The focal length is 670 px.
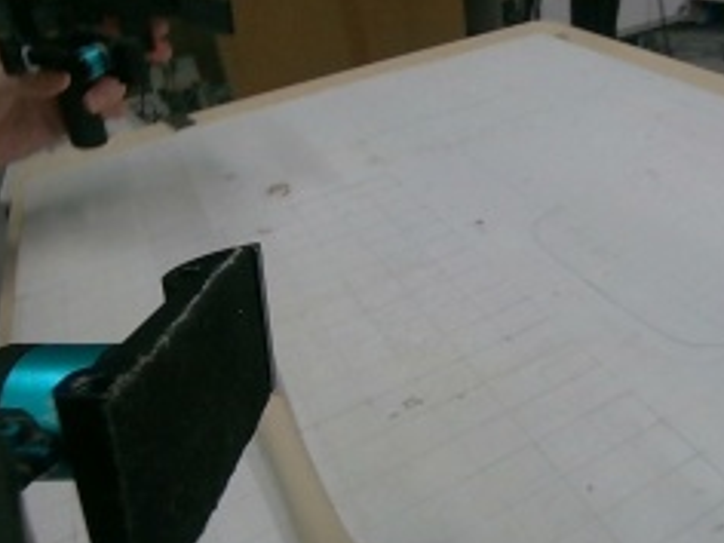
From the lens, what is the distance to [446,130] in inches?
20.43

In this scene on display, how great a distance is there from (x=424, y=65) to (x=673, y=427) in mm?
501

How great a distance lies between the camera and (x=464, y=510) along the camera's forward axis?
0.781 ft

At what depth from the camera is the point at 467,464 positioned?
254 mm

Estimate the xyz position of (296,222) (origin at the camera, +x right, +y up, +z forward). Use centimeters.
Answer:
(-4.1, 3.2, 44.1)

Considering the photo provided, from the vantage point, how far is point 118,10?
0.42 m

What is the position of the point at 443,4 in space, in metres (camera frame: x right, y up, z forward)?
(0.250, 0.816, 2.001)

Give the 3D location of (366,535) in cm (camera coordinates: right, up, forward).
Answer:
(0.2, -9.3, 23.9)

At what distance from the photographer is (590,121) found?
48.6cm

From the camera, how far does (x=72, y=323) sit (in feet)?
1.29

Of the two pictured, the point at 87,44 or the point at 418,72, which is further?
the point at 418,72

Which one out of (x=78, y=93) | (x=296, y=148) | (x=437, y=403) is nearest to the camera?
(x=437, y=403)

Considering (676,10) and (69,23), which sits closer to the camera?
(69,23)

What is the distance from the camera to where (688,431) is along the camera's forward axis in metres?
0.24

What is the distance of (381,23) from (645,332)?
184.2 cm

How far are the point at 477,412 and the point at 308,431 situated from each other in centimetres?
7.1

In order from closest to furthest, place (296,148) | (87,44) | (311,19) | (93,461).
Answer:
1. (93,461)
2. (87,44)
3. (296,148)
4. (311,19)

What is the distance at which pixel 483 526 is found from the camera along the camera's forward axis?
23.1cm

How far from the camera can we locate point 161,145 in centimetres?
60.1

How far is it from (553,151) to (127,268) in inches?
11.38

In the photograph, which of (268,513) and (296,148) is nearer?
(268,513)

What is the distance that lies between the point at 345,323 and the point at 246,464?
9.0cm

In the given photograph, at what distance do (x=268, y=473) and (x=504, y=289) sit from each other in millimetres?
145
